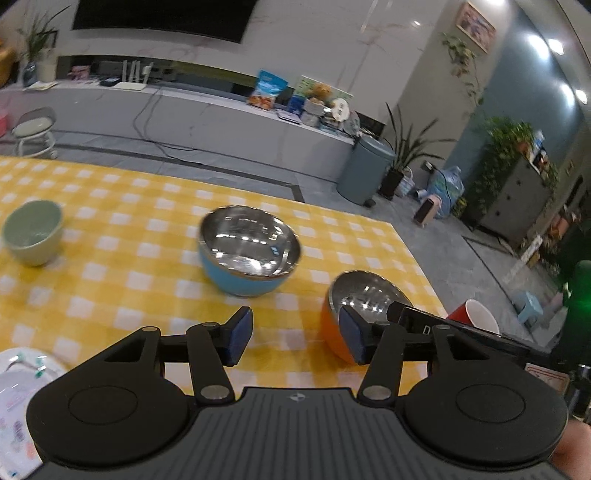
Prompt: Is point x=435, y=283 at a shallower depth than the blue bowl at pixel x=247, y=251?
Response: no

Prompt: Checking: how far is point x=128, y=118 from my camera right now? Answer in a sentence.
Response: I'd say 4 feet.

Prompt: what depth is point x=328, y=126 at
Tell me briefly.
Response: 5 feet.

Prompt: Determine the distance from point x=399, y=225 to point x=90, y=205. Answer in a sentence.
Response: That's roughly 5 feet.

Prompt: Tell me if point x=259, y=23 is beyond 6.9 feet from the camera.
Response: no

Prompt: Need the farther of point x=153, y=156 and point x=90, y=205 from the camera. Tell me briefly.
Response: point x=153, y=156

